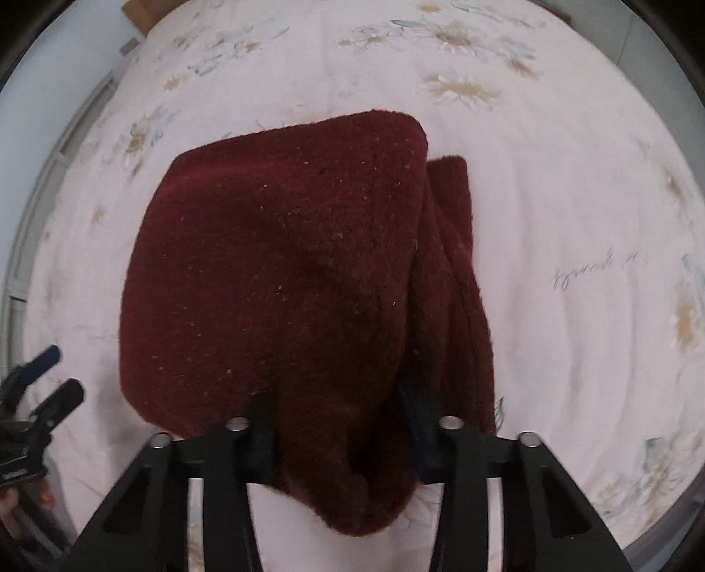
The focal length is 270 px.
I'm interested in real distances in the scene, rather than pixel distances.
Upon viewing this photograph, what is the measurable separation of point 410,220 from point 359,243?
24 millimetres

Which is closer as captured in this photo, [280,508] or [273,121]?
[280,508]

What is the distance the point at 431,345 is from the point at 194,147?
0.34 metres

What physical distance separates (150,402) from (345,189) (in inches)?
6.52

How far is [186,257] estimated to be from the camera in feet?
0.43

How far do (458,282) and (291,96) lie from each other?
282 mm

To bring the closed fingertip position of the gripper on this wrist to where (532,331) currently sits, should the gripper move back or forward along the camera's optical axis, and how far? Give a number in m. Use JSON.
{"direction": "forward", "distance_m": 0.024}

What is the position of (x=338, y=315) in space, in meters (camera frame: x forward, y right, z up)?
(0.102, -0.003, -0.005)

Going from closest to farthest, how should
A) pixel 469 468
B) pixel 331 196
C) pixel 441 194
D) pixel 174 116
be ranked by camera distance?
pixel 469 468, pixel 331 196, pixel 441 194, pixel 174 116

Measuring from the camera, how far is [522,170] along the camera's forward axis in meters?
0.17

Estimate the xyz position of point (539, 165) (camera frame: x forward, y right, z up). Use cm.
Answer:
(17.0, 16.4, 11.7)

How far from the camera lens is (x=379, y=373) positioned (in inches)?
3.84

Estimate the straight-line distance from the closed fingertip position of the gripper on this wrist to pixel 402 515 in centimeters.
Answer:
12.4

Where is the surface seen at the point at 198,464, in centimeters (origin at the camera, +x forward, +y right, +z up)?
(6.1, -4.4, -4.8)

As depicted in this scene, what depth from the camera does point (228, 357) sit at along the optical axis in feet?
0.38

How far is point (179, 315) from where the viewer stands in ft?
0.41

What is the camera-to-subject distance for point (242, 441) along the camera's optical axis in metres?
0.07

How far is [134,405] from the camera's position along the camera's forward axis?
0.14m

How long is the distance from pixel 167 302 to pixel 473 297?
16.2 centimetres

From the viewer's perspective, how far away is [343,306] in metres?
0.10

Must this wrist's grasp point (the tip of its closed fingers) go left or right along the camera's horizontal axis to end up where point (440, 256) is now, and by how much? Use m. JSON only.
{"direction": "right", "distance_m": 0.040}

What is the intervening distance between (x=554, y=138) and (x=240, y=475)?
325mm

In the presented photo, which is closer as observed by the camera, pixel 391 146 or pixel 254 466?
pixel 254 466

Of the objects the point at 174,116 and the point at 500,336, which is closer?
the point at 500,336

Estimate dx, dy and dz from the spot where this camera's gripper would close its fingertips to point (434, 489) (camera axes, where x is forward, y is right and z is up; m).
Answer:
(0.019, 0.058, -0.093)

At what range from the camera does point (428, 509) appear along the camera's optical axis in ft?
0.48

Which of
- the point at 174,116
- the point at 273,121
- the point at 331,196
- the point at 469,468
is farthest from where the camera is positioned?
the point at 174,116
